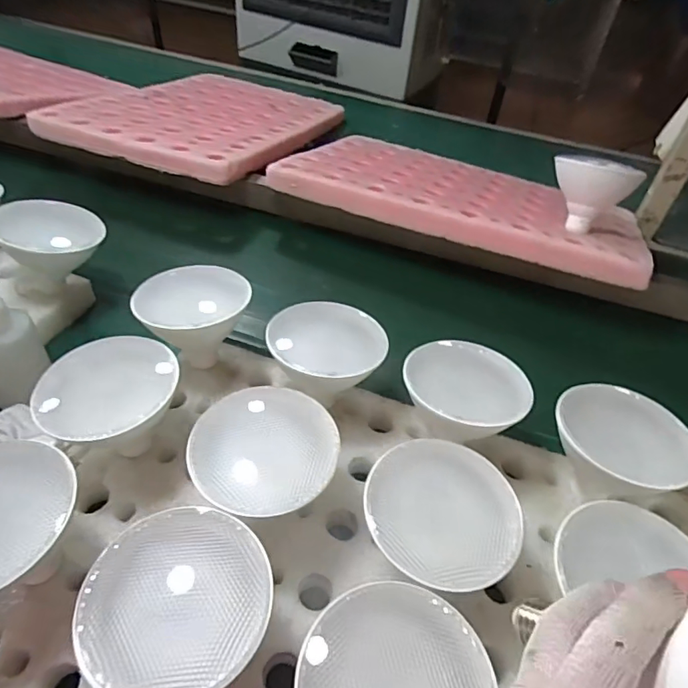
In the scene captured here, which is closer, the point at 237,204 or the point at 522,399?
the point at 522,399

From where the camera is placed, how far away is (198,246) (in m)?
0.790

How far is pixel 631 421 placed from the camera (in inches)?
18.15

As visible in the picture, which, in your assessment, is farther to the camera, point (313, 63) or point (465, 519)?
point (313, 63)

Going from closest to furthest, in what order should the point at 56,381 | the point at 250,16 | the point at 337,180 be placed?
the point at 56,381, the point at 337,180, the point at 250,16

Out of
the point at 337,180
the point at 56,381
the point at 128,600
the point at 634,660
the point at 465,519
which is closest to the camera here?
the point at 634,660

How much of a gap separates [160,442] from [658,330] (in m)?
0.657

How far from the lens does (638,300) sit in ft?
2.475

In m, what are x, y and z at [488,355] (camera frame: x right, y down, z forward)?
(0.144, 0.011, 0.511)

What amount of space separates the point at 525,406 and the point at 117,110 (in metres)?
0.915

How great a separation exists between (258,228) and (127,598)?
63.1 cm

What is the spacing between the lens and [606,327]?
28.26 inches

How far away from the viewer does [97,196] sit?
89.1 centimetres

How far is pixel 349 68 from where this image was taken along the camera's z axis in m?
2.074

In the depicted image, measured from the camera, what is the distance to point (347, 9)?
1921 mm

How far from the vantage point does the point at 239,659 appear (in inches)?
11.69

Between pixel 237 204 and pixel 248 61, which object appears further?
pixel 248 61

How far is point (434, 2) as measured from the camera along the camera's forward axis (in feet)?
6.356

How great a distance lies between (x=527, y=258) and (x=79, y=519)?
589 millimetres

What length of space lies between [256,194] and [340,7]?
1.451 m

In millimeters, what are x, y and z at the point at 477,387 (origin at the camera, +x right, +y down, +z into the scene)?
(123, 40, 473)

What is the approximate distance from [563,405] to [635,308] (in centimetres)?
39.0

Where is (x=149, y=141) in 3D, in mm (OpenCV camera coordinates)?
(-313, -327, 828)
